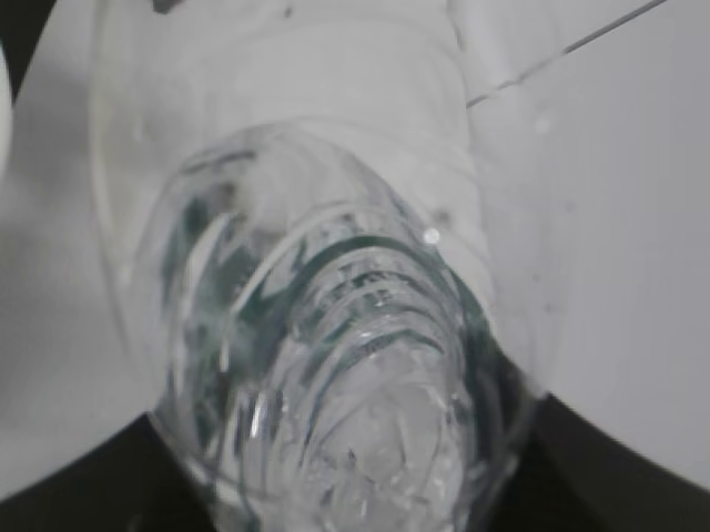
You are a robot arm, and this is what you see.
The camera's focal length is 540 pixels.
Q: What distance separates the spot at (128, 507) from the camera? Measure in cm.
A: 6 centimetres.
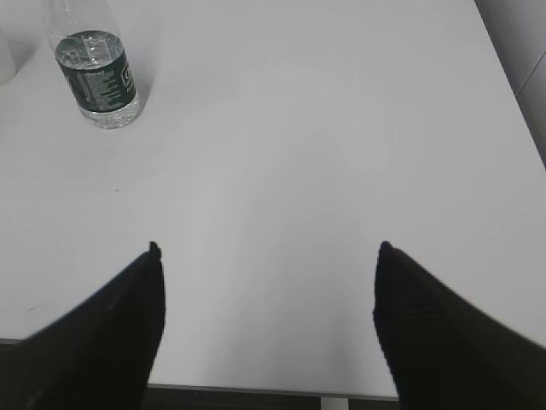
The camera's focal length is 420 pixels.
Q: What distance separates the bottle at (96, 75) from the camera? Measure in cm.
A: 40 centimetres.
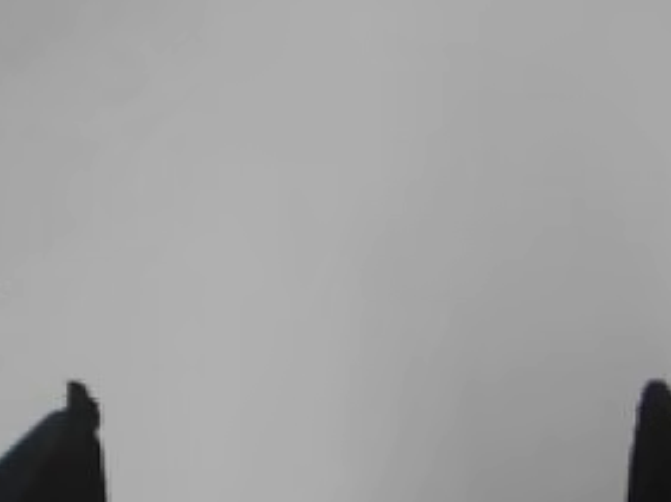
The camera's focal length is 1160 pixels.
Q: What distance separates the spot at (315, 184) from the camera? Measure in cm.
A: 44 centimetres.
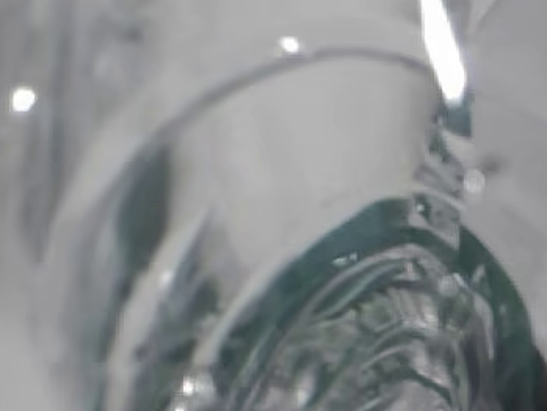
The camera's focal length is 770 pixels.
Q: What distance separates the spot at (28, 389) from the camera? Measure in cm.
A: 37 centimetres.
